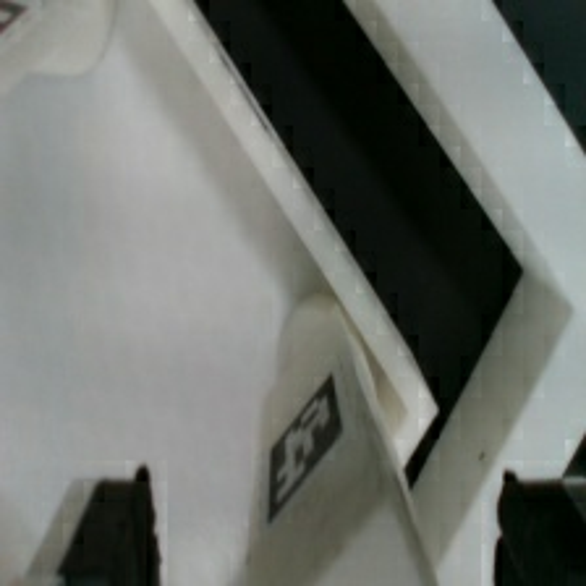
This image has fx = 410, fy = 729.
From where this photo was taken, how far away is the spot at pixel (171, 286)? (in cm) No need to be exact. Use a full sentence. The camera sees the spot at pixel (171, 286) at a depth of 15cm.
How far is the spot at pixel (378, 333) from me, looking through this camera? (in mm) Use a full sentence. From the lens, the spot at pixel (378, 333) is about 130mm away.
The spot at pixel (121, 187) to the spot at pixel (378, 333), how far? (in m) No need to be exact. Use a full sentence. In the real scene, the spot at pixel (121, 187) and the spot at pixel (378, 333) are separated by 0.09m, point to point.
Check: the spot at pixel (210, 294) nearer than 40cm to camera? yes
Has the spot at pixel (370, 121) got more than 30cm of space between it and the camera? no
